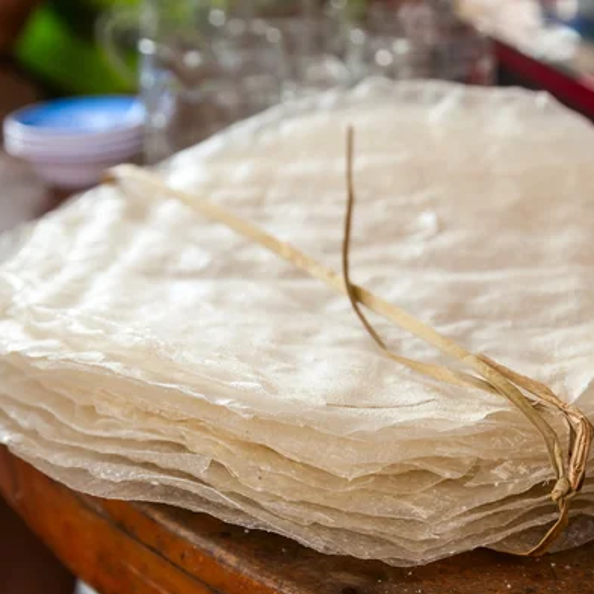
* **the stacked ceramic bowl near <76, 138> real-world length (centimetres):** 7.8
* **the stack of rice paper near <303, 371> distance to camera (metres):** 0.502
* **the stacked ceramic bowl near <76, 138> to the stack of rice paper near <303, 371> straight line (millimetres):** 349
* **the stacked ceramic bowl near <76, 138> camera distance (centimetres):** 80.4
